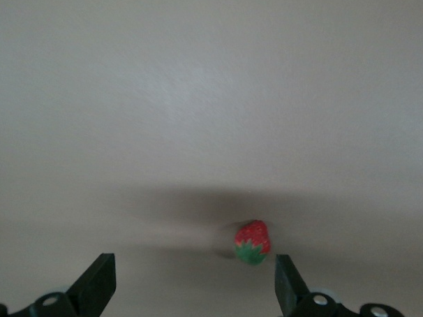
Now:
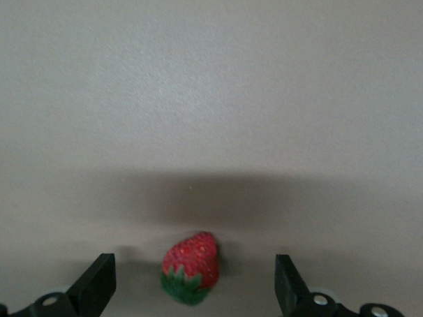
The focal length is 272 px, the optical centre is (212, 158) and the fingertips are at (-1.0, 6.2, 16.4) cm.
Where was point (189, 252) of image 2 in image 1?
[253, 231]
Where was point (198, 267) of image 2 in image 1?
[259, 240]
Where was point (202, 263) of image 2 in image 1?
[261, 238]
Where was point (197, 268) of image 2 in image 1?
[259, 240]
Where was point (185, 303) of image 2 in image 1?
[251, 263]
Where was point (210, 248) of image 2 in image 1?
[264, 229]
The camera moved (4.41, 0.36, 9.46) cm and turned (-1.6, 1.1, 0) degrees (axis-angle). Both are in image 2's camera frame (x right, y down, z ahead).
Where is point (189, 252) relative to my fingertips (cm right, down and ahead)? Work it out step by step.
In image 1: (253, 231)
Lens distortion: small
Corrected for the turn = (253, 231) rotated by (1.6, -1.1, 0) degrees = (247, 223)
Shift in x = 247 − 189 = 58 px
Pixels from centre = 247 − 212 = 35 px
Depth = (focal length × move right − pixels from centre × move ahead) ÷ shift = (272 × 4.41 − 35 × 9.46) ÷ 58 = (1199.52 − 331.1) ÷ 58 = 868.42 ÷ 58 = 15.0 cm
Right of the camera = (x − centre x) × depth ÷ focal length = (189 − 212) × 15.0 ÷ 272 = -1.3 cm
Down from the camera = (y − centre y) × depth ÷ focal length = (252 − 158) × 15.0 ÷ 272 = 5.2 cm
Offset = (right, down, depth) − fingertips = (-1.3, 5.2, 15.0) − (-1.0, 6.2, 16.4) = (-0.3, -1.0, -1.4) cm
Would the fingertips close on that exact spot? maybe
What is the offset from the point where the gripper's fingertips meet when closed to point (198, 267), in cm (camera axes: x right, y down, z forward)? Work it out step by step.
In image 1: (259, 240)
Lens distortion: small
Corrected for the turn = (259, 240) rotated by (1.6, -1.1, 0) degrees = (253, 232)
Shift in x = 253 − 198 = 55 px
Pixels from centre = 253 − 212 = 41 px
Depth = (focal length × move right − pixels from centre × move ahead) ÷ shift = (272 × 4.41 − 41 × 9.46) ÷ 55 = (1199.52 − 387.86) ÷ 55 = 811.66 ÷ 55 = 14.8 cm
Right of the camera = (x − centre x) × depth ÷ focal length = (198 − 212) × 14.8 ÷ 272 = -0.8 cm
Down from the camera = (y − centre y) × depth ÷ focal length = (267 − 158) × 14.8 ÷ 272 = 5.9 cm
Offset = (right, down, depth) − fingertips = (-0.8, 5.9, 14.8) − (-1.0, 6.2, 16.4) = (0.2, -0.3, -1.6) cm
Would the fingertips close on that exact spot? yes
